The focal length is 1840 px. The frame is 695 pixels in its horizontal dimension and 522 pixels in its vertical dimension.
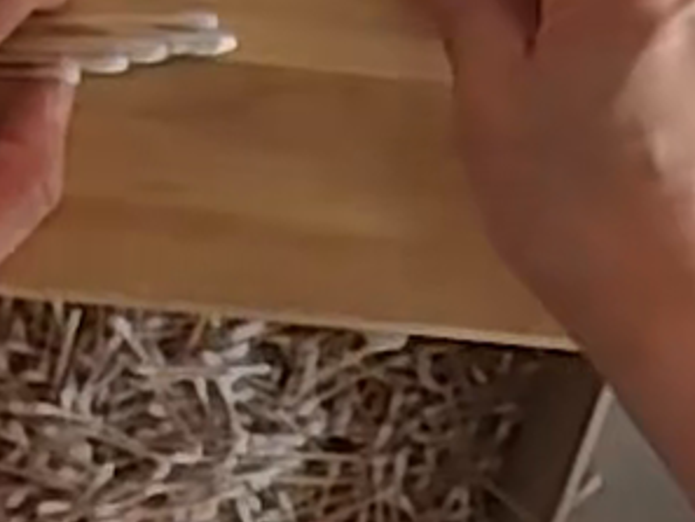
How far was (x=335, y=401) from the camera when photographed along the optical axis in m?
0.90

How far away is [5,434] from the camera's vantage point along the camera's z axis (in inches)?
33.77

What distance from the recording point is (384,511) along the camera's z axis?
90.8 cm

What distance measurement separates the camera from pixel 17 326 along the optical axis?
87.4 centimetres

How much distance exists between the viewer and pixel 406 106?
44.5 centimetres

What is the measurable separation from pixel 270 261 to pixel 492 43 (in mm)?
79

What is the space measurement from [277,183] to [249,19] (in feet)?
0.13

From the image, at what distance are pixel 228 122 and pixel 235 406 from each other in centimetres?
45.1

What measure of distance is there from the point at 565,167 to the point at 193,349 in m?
0.51

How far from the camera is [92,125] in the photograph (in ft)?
1.40

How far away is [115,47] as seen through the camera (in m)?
0.43

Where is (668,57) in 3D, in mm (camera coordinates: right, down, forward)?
(64, -41, 370)

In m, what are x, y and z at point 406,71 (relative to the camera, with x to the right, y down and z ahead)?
(0.014, -0.046, 0.444)

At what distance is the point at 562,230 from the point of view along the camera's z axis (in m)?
0.38

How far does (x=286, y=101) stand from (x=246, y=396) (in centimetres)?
45.3

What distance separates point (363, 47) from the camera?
1.454 ft

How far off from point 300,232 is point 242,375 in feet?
1.46

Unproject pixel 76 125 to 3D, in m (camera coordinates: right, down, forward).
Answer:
(-0.064, -0.032, 0.426)
